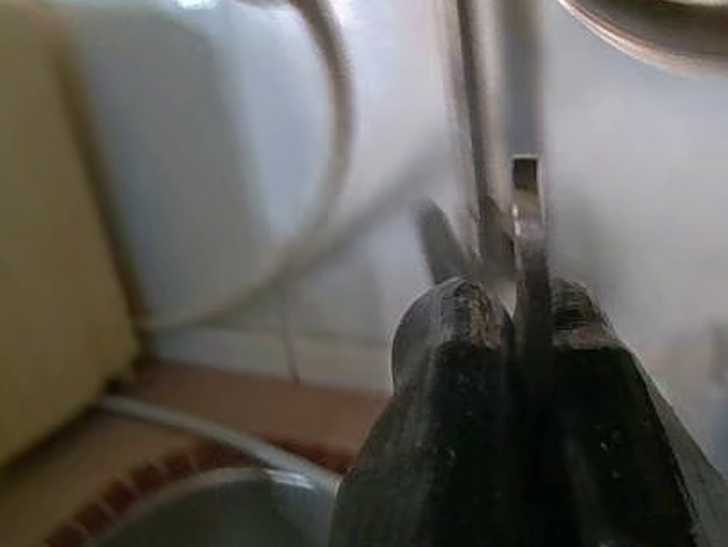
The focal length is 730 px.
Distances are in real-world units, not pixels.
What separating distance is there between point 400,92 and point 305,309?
171 millimetres

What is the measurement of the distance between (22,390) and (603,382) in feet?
1.532

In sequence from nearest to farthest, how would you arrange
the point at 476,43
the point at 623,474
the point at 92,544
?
the point at 623,474 < the point at 476,43 < the point at 92,544

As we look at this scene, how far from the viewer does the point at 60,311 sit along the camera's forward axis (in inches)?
19.42

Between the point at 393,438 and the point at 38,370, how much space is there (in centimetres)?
46.5

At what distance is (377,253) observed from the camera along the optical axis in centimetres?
45.4

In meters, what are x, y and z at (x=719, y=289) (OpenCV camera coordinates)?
(0.189, 0.008, 0.365)

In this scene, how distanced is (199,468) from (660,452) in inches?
17.17

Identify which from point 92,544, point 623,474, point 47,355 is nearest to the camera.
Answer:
point 623,474

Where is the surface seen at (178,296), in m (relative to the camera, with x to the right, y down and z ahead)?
(-0.135, 0.017, 0.550)

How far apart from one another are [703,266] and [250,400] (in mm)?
312

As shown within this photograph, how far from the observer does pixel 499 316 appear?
81mm

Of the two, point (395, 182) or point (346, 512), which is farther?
point (395, 182)

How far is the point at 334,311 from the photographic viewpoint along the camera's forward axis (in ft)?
1.607

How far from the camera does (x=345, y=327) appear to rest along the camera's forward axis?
492 mm

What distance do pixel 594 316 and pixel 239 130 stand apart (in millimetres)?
413

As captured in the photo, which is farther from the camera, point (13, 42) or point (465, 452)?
point (13, 42)

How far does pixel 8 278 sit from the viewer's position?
18.07 inches

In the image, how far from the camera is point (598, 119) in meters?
0.362

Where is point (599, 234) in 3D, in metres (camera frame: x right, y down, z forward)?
(0.130, -0.022, 0.385)

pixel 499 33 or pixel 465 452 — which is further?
pixel 499 33

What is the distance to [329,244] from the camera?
1.539 feet

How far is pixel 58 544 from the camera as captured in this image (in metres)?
0.418
